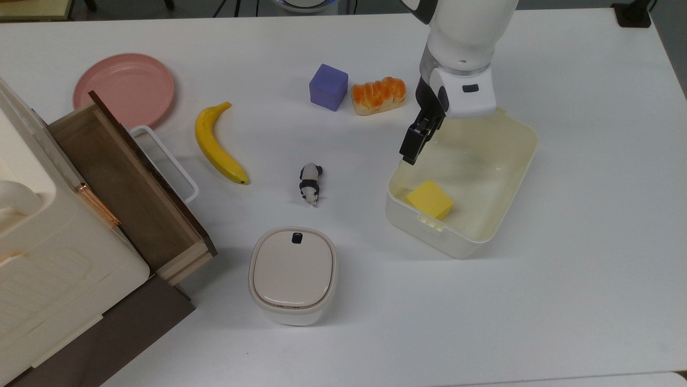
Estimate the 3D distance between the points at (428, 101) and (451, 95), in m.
0.07
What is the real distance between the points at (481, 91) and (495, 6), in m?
0.12
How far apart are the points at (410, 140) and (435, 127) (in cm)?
4.6
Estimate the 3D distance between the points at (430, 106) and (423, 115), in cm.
2.6
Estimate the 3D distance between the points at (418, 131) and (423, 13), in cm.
16.9
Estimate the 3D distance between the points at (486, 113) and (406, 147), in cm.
15.3
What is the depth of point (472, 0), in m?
0.52
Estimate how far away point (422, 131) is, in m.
0.70
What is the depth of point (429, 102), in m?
0.68
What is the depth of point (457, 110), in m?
0.61
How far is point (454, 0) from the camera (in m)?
0.54
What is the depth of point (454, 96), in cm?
60.8
